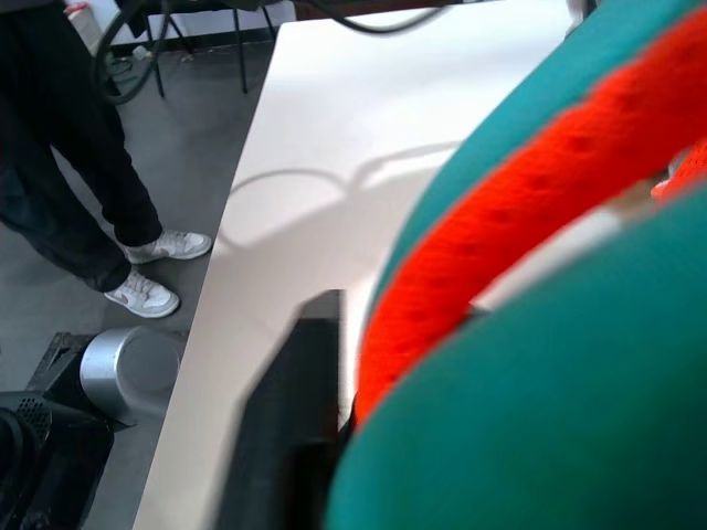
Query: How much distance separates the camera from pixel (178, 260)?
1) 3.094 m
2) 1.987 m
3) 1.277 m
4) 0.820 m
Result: 3) 1.277 m
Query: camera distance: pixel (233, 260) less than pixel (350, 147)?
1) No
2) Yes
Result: 2) Yes
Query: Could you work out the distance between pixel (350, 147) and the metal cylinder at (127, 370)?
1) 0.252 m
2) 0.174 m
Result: 1) 0.252 m
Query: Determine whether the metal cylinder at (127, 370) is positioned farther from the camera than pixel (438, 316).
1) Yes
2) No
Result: 1) Yes
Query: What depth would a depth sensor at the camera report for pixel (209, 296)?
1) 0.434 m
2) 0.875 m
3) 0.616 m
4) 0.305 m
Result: 4) 0.305 m
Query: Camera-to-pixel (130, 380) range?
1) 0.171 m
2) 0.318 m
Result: 2) 0.318 m
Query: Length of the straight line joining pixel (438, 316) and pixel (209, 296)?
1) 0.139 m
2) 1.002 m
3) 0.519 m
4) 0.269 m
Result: 4) 0.269 m
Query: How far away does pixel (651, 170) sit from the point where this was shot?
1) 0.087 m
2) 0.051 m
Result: 2) 0.051 m
